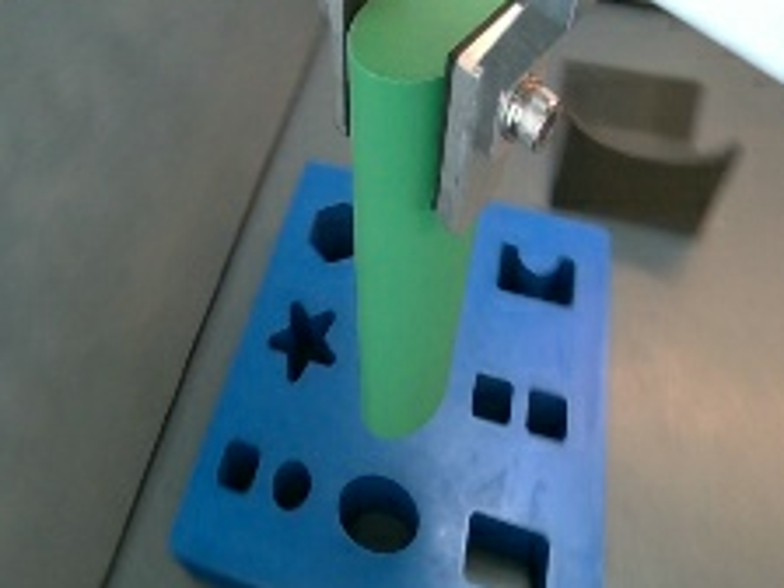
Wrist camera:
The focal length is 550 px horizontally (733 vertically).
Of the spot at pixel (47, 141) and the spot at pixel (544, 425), the spot at pixel (544, 425) is lower.
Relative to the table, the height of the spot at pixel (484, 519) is 44 millimeters.
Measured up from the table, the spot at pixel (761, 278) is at 0 millimeters.
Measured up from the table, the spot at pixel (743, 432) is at 0 millimeters.
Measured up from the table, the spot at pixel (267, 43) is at 36 millimeters.
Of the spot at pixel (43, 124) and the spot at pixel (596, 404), the spot at pixel (43, 124) is higher.
